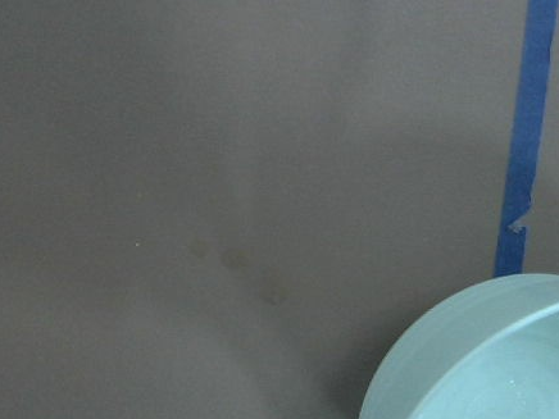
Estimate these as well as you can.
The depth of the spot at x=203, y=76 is 18 centimeters.
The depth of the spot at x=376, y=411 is 18 centimeters.
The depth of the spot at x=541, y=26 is 18 centimeters.
